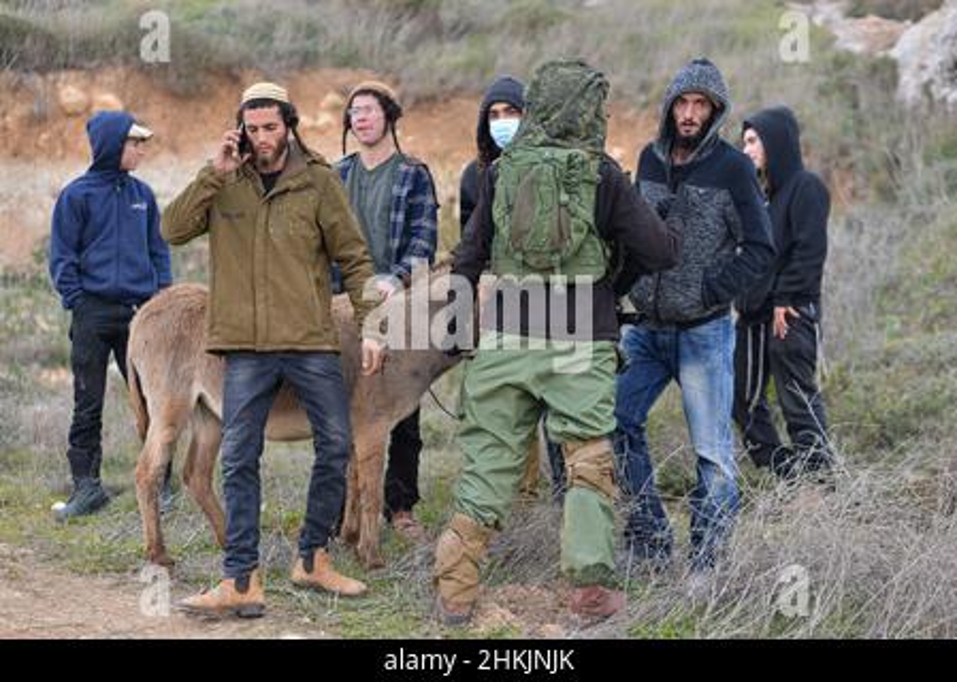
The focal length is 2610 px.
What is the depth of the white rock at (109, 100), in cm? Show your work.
Edge pixels: (91, 104), (123, 102)
True size ≈ 35.7 cm
Size in pixels = sqrt((123 - 91)^2 + (104 - 102)^2) = 32 px
Depth = focal length * true size / size in pixels = 2610 * 35.7 / 32 = 2911.8 cm
